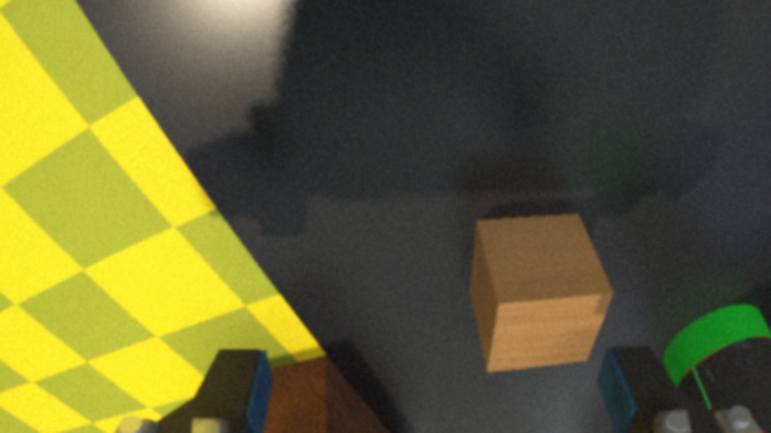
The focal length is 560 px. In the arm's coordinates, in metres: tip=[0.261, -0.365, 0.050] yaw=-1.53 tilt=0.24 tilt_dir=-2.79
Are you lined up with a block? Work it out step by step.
Block: at (536, 291)
Spot straight below the gripper: (418, 236)
Offset right in the image: about 0.023 m
Offset up in the image: about 0.005 m (measured in the arm's xy plane; from this camera angle, the point appears below the landing spot)
Image right, in the arm's axes = (cos(yaw), sin(yaw)) = (cos(-1.53), sin(-1.53)) = (0.041, -0.999)
Image up, in the arm's axes = (-sin(yaw), cos(yaw)) = (0.999, 0.041)
Move = offset right * image right + offset up * image up = 0.023 * (0.041, -0.999) + 0.005 * (0.999, 0.041) = (0.006, -0.023) m
Goal = tip + move = (0.261, -0.365) + (0.006, -0.023) = (0.267, -0.388) m
Length of the move = sqrt(0.006^2 + (-0.023)^2) = 0.024 m
Lined up (within 0.02 m)? 0.024 >= 0.02, so no
